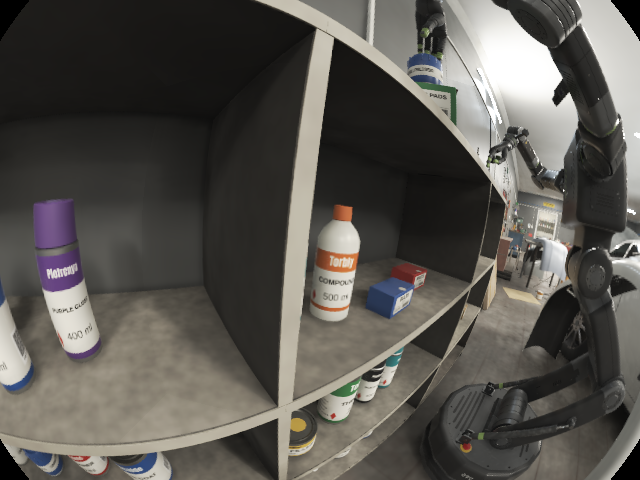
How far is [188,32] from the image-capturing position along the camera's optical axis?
11.0 centimetres

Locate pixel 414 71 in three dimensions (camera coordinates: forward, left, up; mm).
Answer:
(332, -185, 330)

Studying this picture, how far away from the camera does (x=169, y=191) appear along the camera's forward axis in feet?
1.19

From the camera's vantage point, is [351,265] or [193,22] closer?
[193,22]

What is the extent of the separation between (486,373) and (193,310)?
5.548ft

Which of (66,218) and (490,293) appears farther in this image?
(490,293)

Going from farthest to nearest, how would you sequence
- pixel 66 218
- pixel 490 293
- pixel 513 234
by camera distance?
pixel 513 234, pixel 490 293, pixel 66 218

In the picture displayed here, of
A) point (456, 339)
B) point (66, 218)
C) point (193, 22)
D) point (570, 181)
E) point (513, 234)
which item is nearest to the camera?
point (193, 22)

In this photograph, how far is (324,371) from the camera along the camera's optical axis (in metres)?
0.26

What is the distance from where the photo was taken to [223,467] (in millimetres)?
273

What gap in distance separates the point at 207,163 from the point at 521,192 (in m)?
12.45

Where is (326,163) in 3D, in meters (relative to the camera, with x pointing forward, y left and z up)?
(0.581, -0.017, 0.203)

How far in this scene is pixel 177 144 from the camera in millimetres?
347

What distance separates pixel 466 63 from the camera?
1.18 m

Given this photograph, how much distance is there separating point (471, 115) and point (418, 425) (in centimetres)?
206.7

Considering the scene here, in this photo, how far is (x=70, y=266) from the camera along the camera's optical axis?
0.14 m

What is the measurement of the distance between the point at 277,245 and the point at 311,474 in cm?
84.2

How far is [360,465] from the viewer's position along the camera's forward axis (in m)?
0.56

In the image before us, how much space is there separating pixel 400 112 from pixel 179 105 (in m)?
0.35

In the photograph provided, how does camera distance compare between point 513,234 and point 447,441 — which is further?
point 513,234

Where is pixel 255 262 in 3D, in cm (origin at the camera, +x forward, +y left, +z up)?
(20.1, 5.9, -2.1)

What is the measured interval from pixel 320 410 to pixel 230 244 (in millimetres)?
480

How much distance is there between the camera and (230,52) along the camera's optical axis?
0.15 m
